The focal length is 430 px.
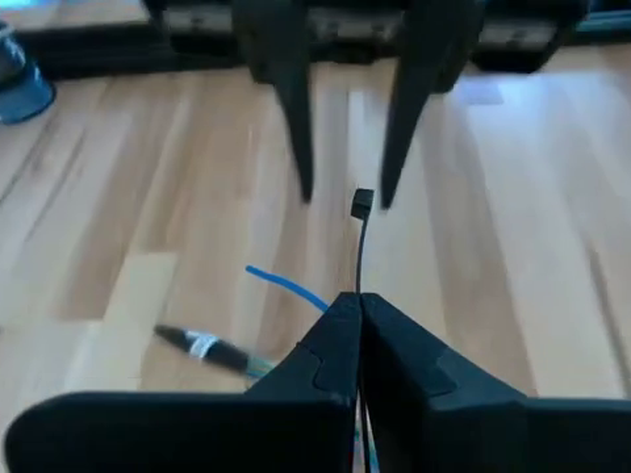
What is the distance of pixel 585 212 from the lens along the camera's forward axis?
0.296 m

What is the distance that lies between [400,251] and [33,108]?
1.277 ft

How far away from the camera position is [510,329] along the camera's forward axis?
0.824ft

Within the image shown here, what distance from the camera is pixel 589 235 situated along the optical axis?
284mm

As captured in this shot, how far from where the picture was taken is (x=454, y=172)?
330 mm

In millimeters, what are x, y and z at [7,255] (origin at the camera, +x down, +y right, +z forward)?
(14, -234, 323)

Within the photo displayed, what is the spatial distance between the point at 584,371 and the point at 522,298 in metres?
0.051

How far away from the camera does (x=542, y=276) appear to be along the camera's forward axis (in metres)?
0.269

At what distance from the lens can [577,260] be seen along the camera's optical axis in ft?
0.898

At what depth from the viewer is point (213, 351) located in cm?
25.3

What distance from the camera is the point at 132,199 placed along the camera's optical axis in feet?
1.133

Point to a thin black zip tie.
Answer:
(359,250)

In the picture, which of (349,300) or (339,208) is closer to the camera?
(349,300)

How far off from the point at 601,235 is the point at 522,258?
0.058 m

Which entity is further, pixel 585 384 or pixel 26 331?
pixel 26 331

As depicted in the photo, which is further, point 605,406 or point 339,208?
point 339,208

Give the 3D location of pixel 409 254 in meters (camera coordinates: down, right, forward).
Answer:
(0.012, 0.064, 0.289)

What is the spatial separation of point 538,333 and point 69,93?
1.584 ft

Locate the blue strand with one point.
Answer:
(284,285)
